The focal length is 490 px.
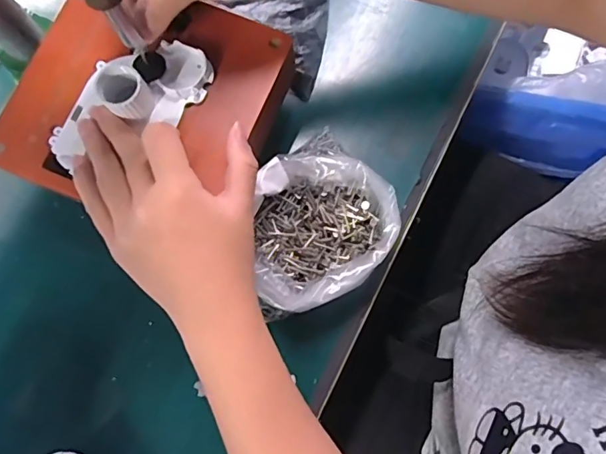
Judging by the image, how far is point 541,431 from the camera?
0.24m

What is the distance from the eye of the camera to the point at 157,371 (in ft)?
1.14

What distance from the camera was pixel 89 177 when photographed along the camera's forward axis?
28.8cm

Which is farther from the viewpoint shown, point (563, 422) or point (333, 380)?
point (333, 380)

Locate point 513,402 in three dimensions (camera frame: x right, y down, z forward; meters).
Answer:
(0.118, 0.098, 0.269)

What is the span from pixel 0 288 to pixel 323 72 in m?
0.30

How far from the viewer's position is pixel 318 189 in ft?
1.12

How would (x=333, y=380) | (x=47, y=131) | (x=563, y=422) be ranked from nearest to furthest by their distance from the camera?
(x=563, y=422) → (x=47, y=131) → (x=333, y=380)

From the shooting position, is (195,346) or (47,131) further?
(47,131)

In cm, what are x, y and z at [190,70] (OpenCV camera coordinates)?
(-7.2, -10.0, 31.2)

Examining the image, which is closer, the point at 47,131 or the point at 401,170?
the point at 47,131

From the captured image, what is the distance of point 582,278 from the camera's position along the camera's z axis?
9.52 inches

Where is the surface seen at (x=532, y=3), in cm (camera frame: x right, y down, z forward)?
(14.6, -14.2, 30.6)

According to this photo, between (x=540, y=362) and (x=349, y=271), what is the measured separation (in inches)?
4.93

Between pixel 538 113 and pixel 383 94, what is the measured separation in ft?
0.89

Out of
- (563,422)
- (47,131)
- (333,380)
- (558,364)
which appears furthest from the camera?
(333,380)

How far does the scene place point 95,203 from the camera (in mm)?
282

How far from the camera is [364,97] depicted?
0.40 metres

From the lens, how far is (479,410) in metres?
0.29

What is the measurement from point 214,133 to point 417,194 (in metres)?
0.16

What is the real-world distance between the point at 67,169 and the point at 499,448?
0.29 metres

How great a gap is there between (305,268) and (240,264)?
0.07m

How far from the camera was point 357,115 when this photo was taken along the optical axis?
39.8 cm
